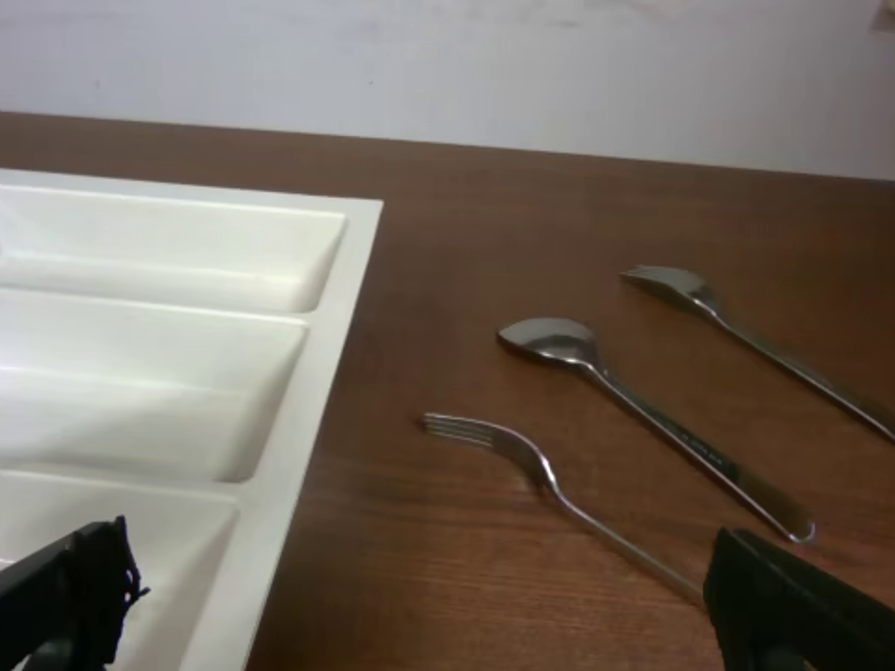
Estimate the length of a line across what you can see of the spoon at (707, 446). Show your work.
Actual span ≈ 17.5 cm
Endpoints: (523, 322), (811, 516)
Span in the image = sqrt((811 - 523)^2 + (516 - 322)^2) = 347 px
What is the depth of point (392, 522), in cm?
26.9
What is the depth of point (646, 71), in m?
0.535
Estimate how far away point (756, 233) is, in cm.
48.1
